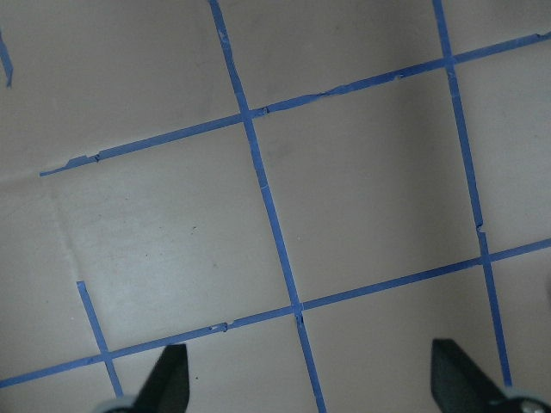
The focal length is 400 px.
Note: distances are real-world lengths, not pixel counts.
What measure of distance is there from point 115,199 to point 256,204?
167 millimetres

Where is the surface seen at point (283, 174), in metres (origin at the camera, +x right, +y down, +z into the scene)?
(0.007, -0.038, 0.472)

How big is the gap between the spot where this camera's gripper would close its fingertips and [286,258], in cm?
32.8

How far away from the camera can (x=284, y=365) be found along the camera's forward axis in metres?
0.509

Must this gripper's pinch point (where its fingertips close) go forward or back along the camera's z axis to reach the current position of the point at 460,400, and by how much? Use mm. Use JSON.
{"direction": "back", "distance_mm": 38}

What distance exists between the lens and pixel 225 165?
1.540 feet

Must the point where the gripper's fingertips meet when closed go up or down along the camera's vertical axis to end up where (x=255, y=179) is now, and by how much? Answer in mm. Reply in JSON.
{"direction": "up", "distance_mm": 90}

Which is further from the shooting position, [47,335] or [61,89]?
[47,335]

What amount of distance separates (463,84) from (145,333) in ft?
1.587

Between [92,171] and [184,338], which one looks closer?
[92,171]

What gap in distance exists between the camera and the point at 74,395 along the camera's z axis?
1.683 feet

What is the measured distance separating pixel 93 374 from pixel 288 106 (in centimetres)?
41.5

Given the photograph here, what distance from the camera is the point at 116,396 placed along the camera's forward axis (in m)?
0.514

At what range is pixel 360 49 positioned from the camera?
1.478 feet

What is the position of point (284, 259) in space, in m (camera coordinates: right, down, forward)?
(0.009, 0.065, 0.488)

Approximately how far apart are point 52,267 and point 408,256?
0.434 metres

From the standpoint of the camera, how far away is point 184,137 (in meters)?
0.464

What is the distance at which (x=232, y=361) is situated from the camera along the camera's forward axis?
0.508 meters

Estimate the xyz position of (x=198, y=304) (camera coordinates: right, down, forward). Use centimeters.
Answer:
(-9.8, 12.1, 49.5)

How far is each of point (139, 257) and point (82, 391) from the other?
0.647ft

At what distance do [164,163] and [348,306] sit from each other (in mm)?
283

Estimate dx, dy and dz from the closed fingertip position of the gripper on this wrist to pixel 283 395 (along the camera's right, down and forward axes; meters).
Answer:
(-0.004, 0.186, 0.356)

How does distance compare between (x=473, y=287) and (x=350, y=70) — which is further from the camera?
(x=473, y=287)

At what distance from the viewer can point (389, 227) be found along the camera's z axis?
1.585ft

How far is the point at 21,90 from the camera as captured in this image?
17.86 inches
